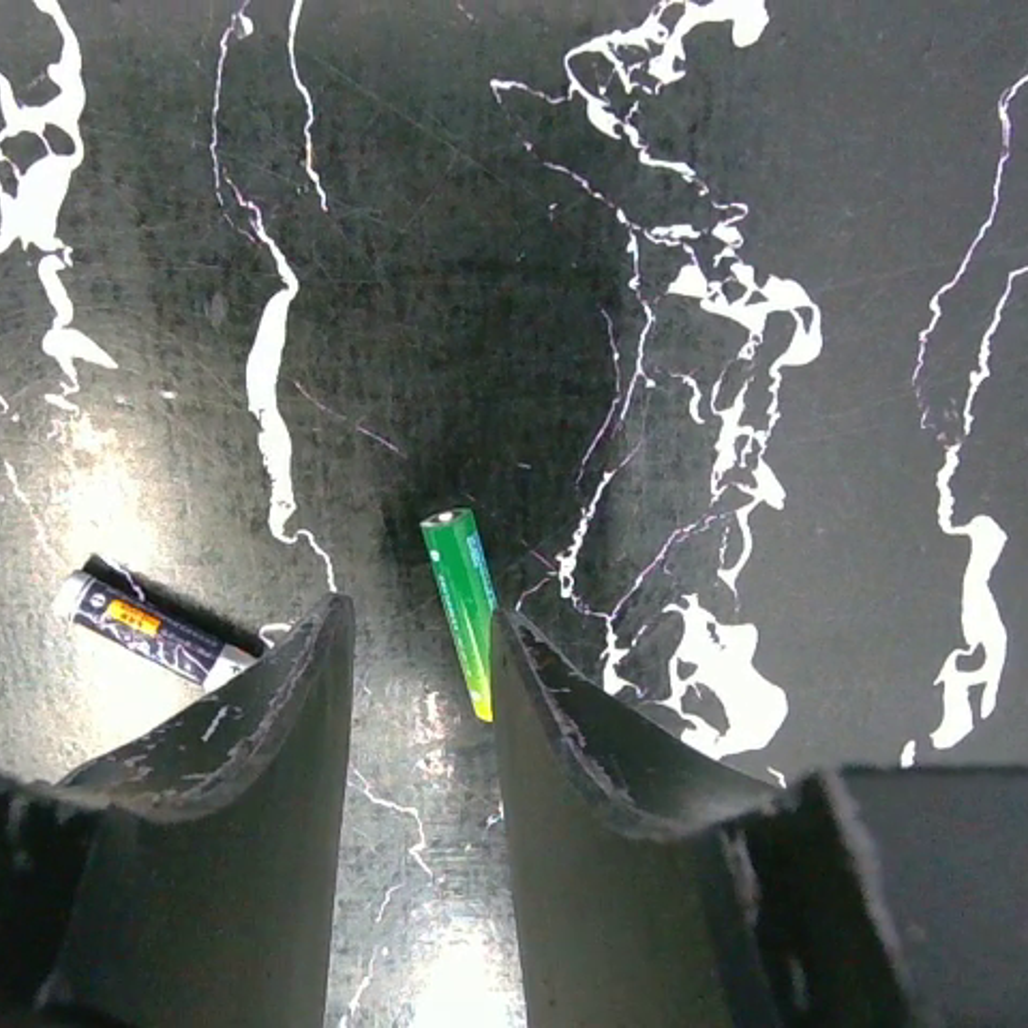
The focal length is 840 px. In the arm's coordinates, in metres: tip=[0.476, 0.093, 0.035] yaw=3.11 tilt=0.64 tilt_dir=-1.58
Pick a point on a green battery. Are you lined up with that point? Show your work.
Green battery: pixel (459, 583)
Where the gripper would land if it went straight down: (416, 592)
Gap right in the picture ≈ 0.009 m
Gap up in the picture ≈ 0.004 m
Picture right, in the arm's axes = (cos(yaw), sin(yaw)) = (cos(3.11), sin(3.11)) = (-1.000, 0.032)
Picture up, in the arm's axes = (-sin(yaw), cos(yaw)) = (-0.032, -1.000)
Move = gap right * picture right + gap up * picture up = 0.009 * (-1.000, 0.032) + 0.004 * (-0.032, -1.000) = (-0.009, -0.004) m
Goal = tip + move = (0.476, 0.093) + (-0.009, -0.004) = (0.467, 0.089) m
Length of the move = sqrt((-0.009)^2 + (-0.004)^2) = 0.010 m
Lined up (within 0.02 m)? 0.010 < 0.02, so yes
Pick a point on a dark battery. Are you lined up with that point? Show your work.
Dark battery: pixel (148, 624)
Where the gripper would land if it went straight down: (416, 592)
Gap right in the picture ≈ -0.053 m
Gap up in the picture ≈ -0.005 m
Picture right, in the arm's axes = (cos(yaw), sin(yaw)) = (cos(3.11), sin(3.11)) = (-1.000, 0.032)
Picture up, in the arm's axes = (-sin(yaw), cos(yaw)) = (-0.032, -1.000)
Move = gap right * picture right + gap up * picture up = -0.053 * (-1.000, 0.032) + (-0.005) * (-0.032, -1.000) = (0.053, 0.003) m
Goal = tip + move = (0.476, 0.093) + (0.053, 0.003) = (0.529, 0.096) m
Length of the move = sqrt(0.053^2 + 0.003^2) = 0.053 m
Lined up (within 0.02 m)? 0.053 >= 0.02, so no
